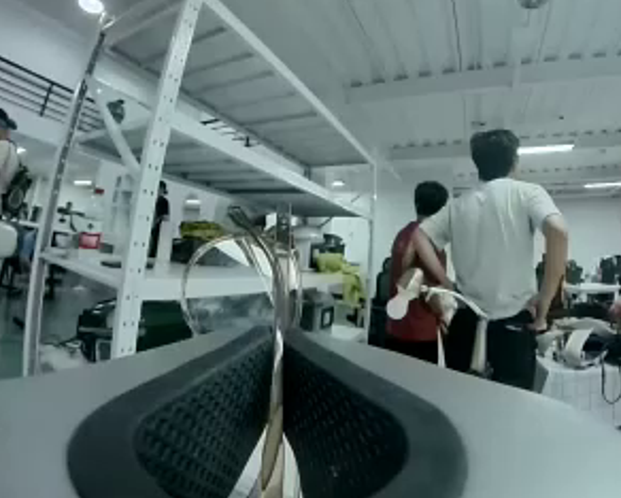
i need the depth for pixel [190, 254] 52.2 in.
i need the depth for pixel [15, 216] 77.1 in.
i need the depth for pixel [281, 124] 68.6 in.
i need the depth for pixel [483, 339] 30.3 in.
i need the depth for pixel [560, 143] 149.5 in.
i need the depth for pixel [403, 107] 138.7 in.
